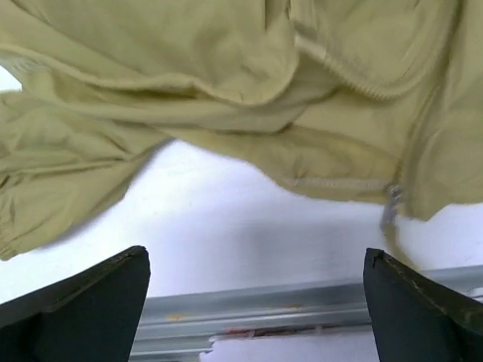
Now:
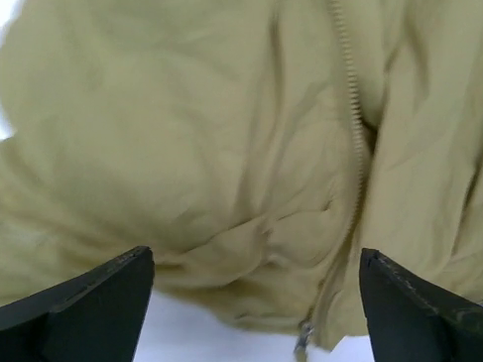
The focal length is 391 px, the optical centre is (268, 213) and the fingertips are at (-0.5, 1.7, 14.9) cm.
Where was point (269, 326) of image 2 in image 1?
[343, 192]
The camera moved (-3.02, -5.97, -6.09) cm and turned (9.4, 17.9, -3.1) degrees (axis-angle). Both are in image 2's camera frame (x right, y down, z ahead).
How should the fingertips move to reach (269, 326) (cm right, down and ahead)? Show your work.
Match in image 1: (343, 192)
Lens distortion: small
Corrected for the turn = (343, 192) rotated by (-9.4, -17.9, 3.1) degrees = (219, 257)
Shift in y = 257 - 326 = -69 px
Pixels from centre = 257 - 213 = 44 px
Depth = (focal length · move down - pixels from centre · move ahead) / shift = (391 · (-5.97) - 44 · (-6.09)) / (-69) = (-2334.27 - (-267.96)) / (-69) = -2066.31 / (-69) = 29.9 cm
Right of the camera = (x - centre x) · depth / focal length = (269 - 268) · 29.9 / 391 = 0.1 cm
Down from the camera = (y - centre y) · depth / focal length = (326 - 213) · 29.9 / 391 = 8.6 cm
From the fingertips = (right, down, depth) - fingertips = (0.1, 8.6, 29.9) - (-0.5, 1.7, 14.9) = (0.6, 6.9, 15.0) cm
Between the fingers? no
